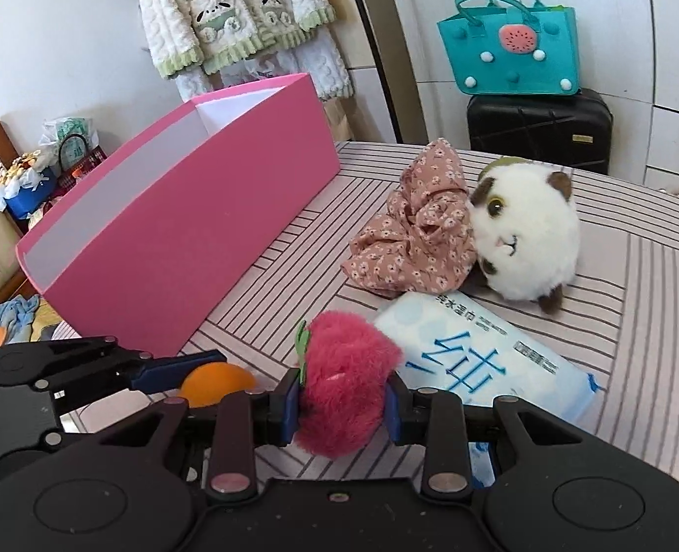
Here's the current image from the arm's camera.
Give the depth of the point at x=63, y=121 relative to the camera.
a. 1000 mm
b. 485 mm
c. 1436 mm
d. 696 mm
a
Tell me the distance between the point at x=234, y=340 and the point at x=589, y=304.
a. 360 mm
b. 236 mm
b
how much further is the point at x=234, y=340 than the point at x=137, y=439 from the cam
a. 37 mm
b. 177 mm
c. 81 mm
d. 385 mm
b
